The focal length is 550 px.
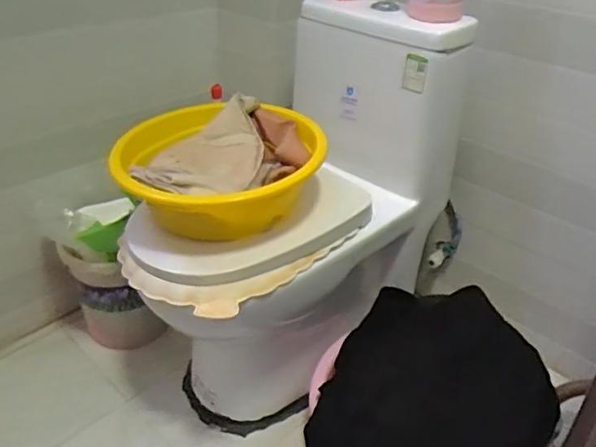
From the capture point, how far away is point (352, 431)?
0.92m

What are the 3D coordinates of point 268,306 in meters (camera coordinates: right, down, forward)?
(-0.047, 0.134, 0.896)

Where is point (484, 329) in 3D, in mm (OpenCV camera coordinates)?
(329, 186, 962)

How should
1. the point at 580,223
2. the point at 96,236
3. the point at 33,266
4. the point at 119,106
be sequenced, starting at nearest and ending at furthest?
the point at 96,236 < the point at 580,223 < the point at 33,266 < the point at 119,106

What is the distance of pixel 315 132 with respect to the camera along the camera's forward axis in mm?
936

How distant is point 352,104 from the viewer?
42.57 inches

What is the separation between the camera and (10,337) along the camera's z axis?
1276mm

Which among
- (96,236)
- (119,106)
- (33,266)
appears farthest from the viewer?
(119,106)

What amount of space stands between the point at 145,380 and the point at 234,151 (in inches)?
24.01

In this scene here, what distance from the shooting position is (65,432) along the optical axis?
1110 millimetres

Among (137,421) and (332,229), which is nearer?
(332,229)

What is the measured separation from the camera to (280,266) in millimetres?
889

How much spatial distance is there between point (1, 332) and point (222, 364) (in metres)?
0.56

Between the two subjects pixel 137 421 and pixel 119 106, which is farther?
pixel 119 106

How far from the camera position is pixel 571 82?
3.325ft

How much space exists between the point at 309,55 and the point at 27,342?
0.92 metres

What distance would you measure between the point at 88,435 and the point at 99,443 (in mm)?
38

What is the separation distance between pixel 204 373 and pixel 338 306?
0.977 ft

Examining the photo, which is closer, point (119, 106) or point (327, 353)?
point (327, 353)

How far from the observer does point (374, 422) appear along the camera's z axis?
913 mm

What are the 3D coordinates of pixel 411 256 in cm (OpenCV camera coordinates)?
(24.6, 7.0, 118.1)

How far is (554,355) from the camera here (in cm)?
123.7

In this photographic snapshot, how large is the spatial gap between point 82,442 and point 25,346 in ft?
1.07
